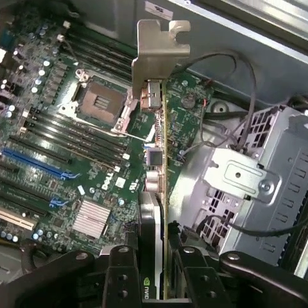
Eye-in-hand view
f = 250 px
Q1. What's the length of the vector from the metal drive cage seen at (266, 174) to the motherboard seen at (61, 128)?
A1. approximately 27.2 cm

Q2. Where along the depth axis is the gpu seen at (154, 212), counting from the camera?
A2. approximately 13.6 cm

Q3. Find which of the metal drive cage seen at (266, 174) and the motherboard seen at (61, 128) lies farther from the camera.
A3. the motherboard

